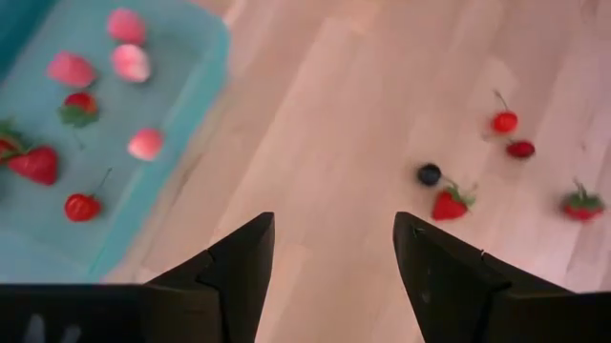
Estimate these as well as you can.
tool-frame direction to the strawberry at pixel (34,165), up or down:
Down
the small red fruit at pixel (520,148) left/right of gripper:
Right
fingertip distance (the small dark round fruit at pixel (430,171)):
9.7 inches
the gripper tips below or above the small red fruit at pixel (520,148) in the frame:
Below
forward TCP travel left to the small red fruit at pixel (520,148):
9.4 inches
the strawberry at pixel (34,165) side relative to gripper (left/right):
Left
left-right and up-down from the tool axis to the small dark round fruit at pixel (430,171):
4.6 inches right, then 2.0 inches down
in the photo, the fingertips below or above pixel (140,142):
Below
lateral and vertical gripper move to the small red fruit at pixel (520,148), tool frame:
9.0 inches right, then 1.3 inches down
